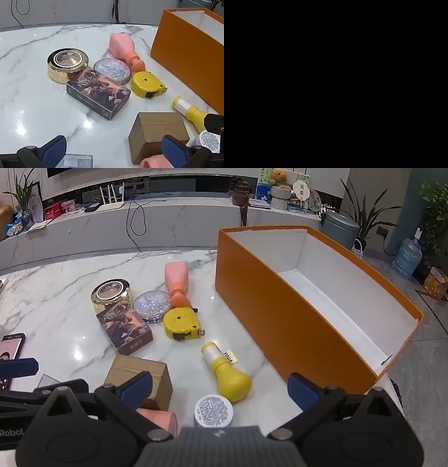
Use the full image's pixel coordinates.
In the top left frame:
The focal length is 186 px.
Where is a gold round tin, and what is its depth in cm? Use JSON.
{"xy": [68, 65], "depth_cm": 29.9}
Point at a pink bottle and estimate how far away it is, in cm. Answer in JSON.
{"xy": [122, 48], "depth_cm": 34.5}
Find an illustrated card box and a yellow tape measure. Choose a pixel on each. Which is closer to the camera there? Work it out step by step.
Illustrated card box: pixel (99, 93), depth ≈ 27.0 cm
Yellow tape measure: pixel (148, 85), depth ≈ 30.4 cm
Comparison: 27.0 < 30.4
Closer to the camera: illustrated card box
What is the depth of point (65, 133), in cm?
24.3
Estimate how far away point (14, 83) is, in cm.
29.3
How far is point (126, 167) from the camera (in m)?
0.221
